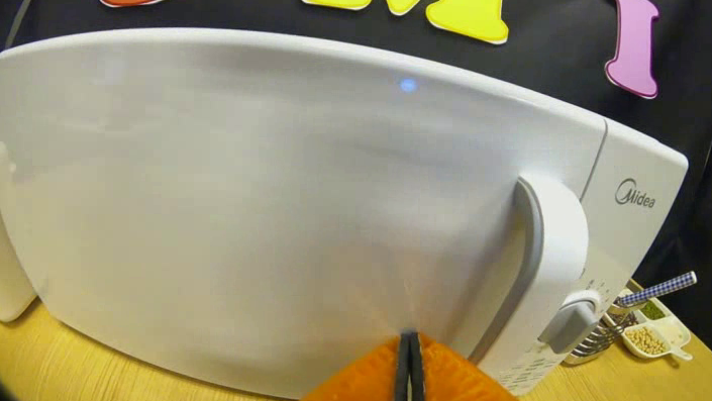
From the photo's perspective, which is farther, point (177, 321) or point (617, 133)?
point (177, 321)

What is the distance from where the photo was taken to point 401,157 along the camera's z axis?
0.319 ft

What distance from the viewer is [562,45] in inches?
16.93

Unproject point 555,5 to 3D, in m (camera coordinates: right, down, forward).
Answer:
(0.345, -0.414, 0.404)

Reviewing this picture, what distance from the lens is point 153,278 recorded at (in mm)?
128

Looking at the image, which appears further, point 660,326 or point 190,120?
point 660,326

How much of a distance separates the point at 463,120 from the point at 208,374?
0.718 ft

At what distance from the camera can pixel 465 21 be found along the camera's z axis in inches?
16.80

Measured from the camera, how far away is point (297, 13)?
1.372ft

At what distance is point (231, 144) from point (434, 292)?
9.6 centimetres

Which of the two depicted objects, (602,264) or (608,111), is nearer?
(602,264)

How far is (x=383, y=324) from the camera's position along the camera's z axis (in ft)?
0.429

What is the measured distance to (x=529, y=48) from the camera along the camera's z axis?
438 millimetres

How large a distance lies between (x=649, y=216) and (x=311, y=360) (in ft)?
0.596

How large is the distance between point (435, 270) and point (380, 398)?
0.057 metres

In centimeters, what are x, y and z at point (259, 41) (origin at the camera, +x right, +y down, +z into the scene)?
(-3.2, -5.3, 8.4)

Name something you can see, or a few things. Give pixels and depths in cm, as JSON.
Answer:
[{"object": "white microwave", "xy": [260, 200], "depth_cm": 10.7}]

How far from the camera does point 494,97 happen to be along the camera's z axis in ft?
0.281
